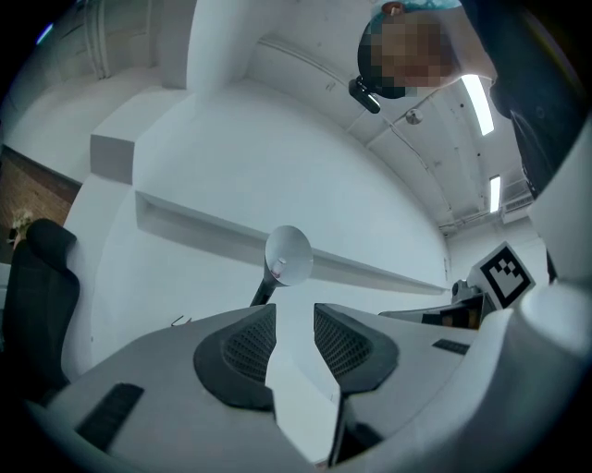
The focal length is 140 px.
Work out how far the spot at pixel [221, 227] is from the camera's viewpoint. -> Approx. 73.7 cm
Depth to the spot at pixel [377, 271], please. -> Approx. 114.3 cm
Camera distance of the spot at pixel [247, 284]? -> Approx. 72.9 cm
